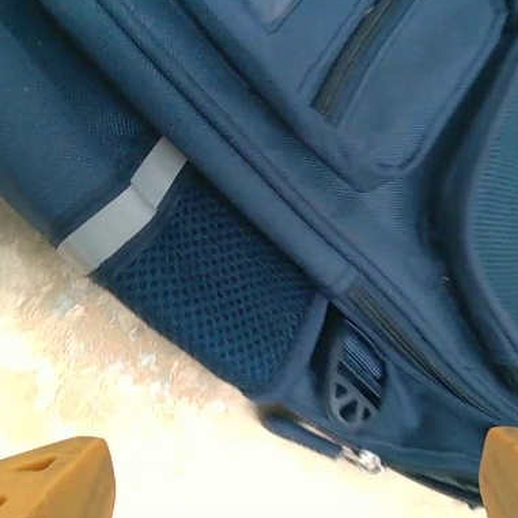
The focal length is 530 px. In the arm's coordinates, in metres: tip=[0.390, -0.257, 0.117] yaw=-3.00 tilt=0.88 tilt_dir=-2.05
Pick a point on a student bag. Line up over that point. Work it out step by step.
Student bag: at (403, 143)
Spot straight below the gripper: (121, 422)
Offset right in the picture: about 0.066 m
Offset up in the picture: about 0.090 m
Picture right, in the arm's axes = (cos(yaw), sin(yaw)) = (cos(-3.00), sin(-3.00)) = (-0.990, -0.141)
Picture up, in the arm's axes = (-sin(yaw), cos(yaw)) = (0.141, -0.990)
Move = offset right * picture right + offset up * picture up = 0.066 * (-0.990, -0.141) + 0.090 * (0.141, -0.990) = (-0.053, -0.098) m
New position = tip + move = (0.390, -0.257) + (-0.053, -0.098) = (0.337, -0.355) m
Length of the move = sqrt((-0.053)^2 + (-0.098)^2) = 0.111 m
Already lined up (within 0.02 m)? 0.111 >= 0.02, so no
